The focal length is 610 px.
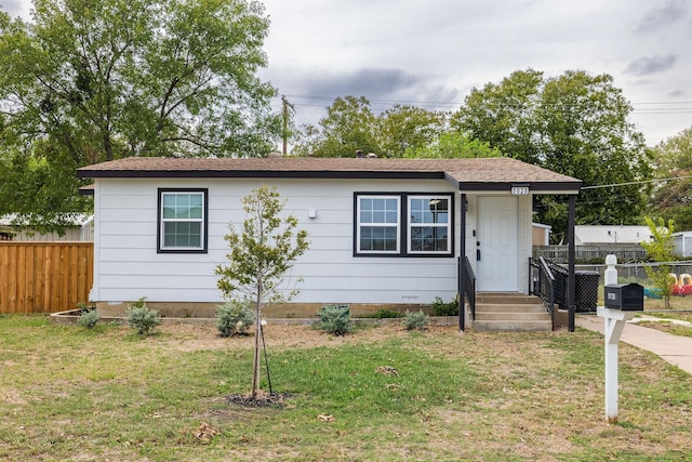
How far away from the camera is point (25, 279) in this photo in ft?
43.2

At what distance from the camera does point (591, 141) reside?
37438 millimetres

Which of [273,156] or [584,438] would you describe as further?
[273,156]

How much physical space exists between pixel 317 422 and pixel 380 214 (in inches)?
277

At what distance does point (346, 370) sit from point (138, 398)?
239cm

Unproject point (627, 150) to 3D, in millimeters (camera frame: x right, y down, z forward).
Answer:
(17049, -4843, 37188)

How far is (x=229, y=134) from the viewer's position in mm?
21812

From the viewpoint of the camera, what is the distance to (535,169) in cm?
1240

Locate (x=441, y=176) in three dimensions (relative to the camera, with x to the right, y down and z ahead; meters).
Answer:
(1.84, -1.04, 11.81)

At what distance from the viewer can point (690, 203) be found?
4028 centimetres

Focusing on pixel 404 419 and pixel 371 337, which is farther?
pixel 371 337

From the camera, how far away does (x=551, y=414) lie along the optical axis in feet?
18.8

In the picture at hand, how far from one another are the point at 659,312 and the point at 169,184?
10.8 meters

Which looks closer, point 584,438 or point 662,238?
point 584,438

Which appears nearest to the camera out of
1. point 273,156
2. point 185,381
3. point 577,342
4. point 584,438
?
point 584,438

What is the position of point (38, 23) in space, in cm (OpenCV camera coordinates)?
(-980, -662, 1958)

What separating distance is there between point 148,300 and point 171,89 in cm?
1088

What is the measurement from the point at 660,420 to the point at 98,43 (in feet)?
63.2

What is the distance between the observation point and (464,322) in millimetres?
10672

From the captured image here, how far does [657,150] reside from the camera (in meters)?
47.9

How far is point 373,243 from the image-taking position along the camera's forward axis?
12.1 m

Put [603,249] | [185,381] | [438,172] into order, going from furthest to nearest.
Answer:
[603,249], [438,172], [185,381]

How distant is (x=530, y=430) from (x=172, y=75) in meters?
18.1
